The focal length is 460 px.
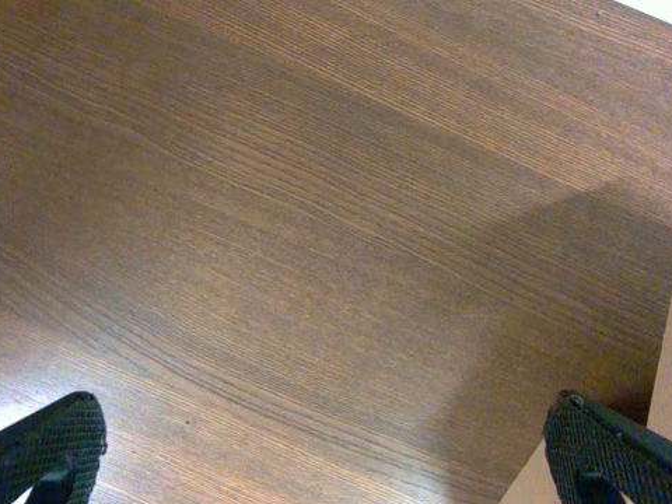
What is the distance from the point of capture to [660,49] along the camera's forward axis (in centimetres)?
36.5

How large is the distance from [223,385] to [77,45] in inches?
11.78

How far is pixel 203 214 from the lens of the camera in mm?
363

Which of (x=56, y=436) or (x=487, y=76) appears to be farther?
(x=487, y=76)

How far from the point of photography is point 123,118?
363mm

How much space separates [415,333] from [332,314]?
6.8cm

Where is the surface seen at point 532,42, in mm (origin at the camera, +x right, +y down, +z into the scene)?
(158, -168, 365)

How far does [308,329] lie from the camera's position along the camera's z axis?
1.190ft

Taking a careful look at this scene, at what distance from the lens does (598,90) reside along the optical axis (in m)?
0.36

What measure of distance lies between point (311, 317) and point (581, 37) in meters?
0.31

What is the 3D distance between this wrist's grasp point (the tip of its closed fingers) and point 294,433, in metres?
0.29

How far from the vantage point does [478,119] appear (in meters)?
0.36

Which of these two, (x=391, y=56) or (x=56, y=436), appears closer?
(x=56, y=436)

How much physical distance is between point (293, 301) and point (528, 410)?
0.681 feet

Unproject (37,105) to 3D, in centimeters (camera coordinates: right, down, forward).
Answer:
(-24.2, -11.9, 36.2)

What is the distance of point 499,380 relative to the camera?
0.36 meters

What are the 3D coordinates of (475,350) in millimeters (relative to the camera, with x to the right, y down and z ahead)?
(111, 79, 363)

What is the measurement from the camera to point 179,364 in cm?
36.2

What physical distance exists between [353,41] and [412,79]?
0.06 meters

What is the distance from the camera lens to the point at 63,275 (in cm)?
36.2

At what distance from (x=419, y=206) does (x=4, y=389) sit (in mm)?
367

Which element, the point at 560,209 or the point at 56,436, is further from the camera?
the point at 560,209

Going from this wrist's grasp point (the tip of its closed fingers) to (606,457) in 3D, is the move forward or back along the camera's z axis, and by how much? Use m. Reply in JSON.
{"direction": "back", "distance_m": 0.019}

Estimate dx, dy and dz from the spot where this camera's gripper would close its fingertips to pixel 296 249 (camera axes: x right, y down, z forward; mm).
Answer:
(-30, -36, 268)

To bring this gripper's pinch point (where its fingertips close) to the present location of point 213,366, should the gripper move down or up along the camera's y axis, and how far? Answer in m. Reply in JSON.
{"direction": "down", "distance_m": 0.057}
